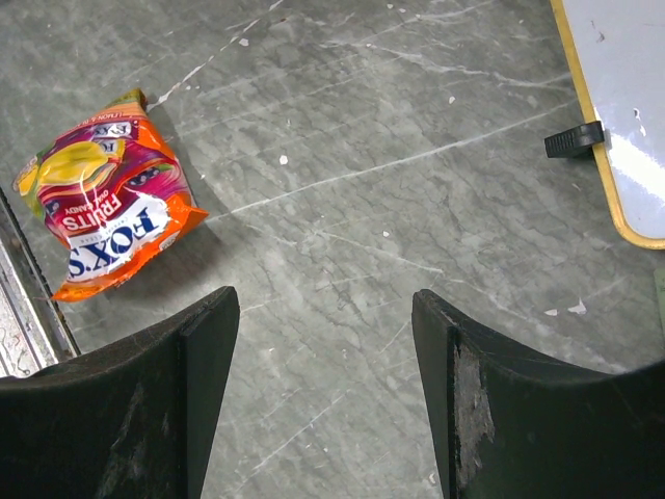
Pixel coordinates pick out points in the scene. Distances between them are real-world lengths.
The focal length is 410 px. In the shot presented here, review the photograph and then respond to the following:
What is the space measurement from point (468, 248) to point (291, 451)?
0.183 m

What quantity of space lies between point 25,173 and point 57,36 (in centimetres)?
15.7

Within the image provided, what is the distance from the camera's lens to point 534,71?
0.931ft

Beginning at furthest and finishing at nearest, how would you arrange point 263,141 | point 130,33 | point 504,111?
point 130,33 → point 263,141 → point 504,111

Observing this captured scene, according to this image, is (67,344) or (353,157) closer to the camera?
(353,157)

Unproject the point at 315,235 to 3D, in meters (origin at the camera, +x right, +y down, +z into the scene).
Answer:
(-0.018, -0.008, 0.299)

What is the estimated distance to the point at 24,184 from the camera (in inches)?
12.31

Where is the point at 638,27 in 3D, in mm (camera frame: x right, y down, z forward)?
(170, -125, 230)

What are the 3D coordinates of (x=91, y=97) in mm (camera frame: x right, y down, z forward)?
(-222, -134, 362)

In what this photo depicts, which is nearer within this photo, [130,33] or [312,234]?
[312,234]

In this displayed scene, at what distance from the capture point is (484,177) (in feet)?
0.918

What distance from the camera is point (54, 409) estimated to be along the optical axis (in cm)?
5.0

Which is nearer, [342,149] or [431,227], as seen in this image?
[431,227]

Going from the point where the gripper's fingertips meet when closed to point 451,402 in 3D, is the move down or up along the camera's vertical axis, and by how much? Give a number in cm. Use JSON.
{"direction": "down", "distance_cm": 2.3}

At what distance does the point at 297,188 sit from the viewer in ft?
1.007

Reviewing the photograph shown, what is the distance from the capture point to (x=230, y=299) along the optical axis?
0.135m

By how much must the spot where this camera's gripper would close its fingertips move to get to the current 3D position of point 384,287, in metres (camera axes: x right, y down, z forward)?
(0.034, 0.011, 0.133)

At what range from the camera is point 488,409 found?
79 millimetres

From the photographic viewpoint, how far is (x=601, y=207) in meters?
0.261

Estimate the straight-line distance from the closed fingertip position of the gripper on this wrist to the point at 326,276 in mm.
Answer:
143

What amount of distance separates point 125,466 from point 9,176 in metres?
0.412

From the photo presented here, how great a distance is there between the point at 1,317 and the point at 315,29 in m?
0.358

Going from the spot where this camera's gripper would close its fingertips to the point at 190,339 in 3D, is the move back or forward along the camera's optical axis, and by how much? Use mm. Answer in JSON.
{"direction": "back", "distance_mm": 53}

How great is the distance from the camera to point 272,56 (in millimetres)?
329

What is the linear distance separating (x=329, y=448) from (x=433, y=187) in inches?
7.54

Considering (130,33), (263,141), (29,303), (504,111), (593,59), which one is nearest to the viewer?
(593,59)

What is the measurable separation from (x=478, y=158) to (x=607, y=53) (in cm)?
9.3
